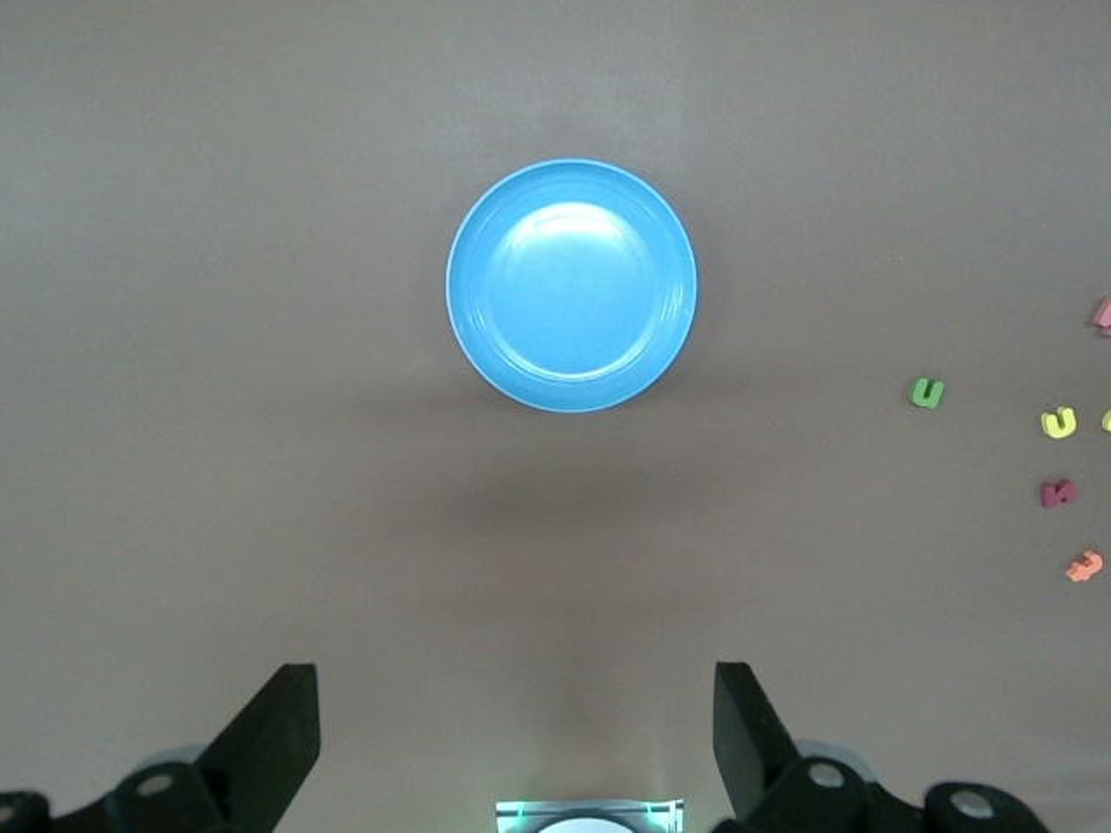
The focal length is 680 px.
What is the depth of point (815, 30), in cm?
49.8
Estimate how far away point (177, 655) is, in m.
0.637
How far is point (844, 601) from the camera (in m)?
0.622
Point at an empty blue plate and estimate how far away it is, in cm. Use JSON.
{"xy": [571, 287], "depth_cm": 54.3}
